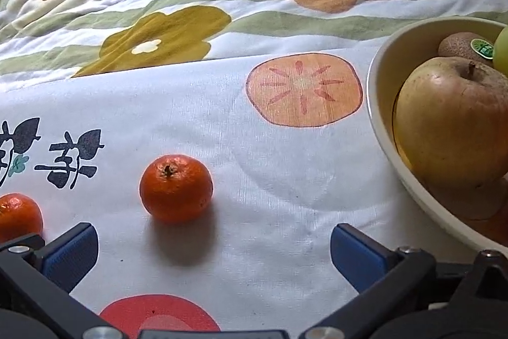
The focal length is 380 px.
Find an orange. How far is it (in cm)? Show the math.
Location: (174, 185)
Edge pixels: (139, 188), (212, 188)
Size in the image = 212 - 139 = 73 px
Physical size ≈ 3.9 cm
Distance = focal length × physical size / size in the image = 380 × 3.9 / 73 = 20.3 cm
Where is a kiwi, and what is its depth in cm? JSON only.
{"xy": [470, 46], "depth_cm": 19.9}
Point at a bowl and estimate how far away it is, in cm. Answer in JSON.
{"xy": [413, 44], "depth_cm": 23.1}
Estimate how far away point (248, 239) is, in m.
0.192
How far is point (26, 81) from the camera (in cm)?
69.0
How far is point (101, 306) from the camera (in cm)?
18.0
